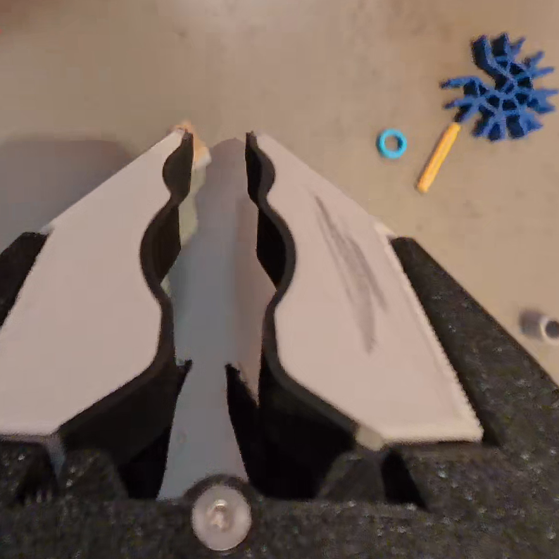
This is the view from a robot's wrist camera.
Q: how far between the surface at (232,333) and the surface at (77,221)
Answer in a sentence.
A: The actual distance between the surface at (232,333) and the surface at (77,221) is close to 84 millimeters.
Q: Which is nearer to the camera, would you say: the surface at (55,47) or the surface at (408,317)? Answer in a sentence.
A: Depth-wise, of the surface at (55,47) and the surface at (408,317), the nearer is the surface at (408,317).
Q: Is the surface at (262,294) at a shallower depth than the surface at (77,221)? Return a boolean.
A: false
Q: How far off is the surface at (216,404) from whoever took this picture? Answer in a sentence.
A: Seen from the camera, the surface at (216,404) lies at a depth of 171 millimeters.
